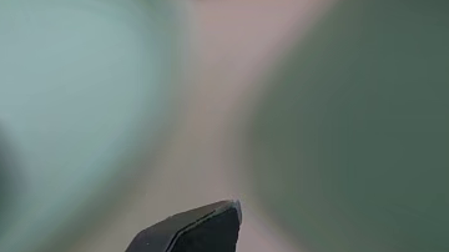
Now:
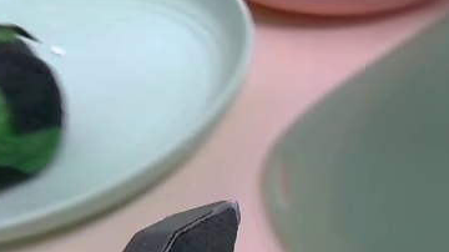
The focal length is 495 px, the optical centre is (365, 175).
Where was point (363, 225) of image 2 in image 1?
[363, 189]
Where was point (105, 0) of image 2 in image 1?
[3, 3]
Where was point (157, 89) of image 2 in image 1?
[93, 91]
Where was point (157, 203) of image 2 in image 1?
[130, 221]
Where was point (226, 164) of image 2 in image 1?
[194, 157]
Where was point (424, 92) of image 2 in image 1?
[390, 27]
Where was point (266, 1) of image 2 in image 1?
out of view
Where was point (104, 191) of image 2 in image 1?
[65, 223]
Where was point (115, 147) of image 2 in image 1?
[64, 169]
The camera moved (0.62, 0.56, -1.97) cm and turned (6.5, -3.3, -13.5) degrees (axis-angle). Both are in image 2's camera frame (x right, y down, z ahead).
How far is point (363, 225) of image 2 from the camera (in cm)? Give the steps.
Match in image 1: (363, 189)
Lens distortion: small
With the camera's turn undone = (363, 189) rotated by (-6.5, 3.3, 13.5) degrees = (382, 248)
Shift in y = 248 − 225 = 23 px
Pixels from centre = 248 − 175 = 73 px
Depth = (focal length × move down − pixels from centre × move ahead) ÷ shift = (495 × 0.56 − 73 × (-1.97)) ÷ 23 = (277.2 − (-143.81)) ÷ 23 = 421.01 ÷ 23 = 18.3 cm
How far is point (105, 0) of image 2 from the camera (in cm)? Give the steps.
Match in image 1: (3, 3)
Lens distortion: too large to triangulate
Depth ≈ 27.6 cm
